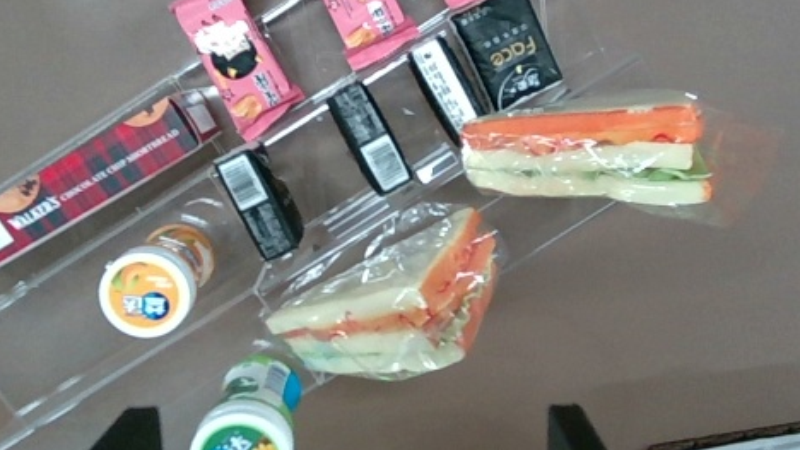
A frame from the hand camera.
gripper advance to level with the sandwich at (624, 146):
19.3 centimetres
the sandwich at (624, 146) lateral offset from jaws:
right: 12.3 centimetres
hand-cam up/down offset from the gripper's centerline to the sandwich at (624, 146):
up: 4.9 centimetres
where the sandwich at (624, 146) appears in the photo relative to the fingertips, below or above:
above
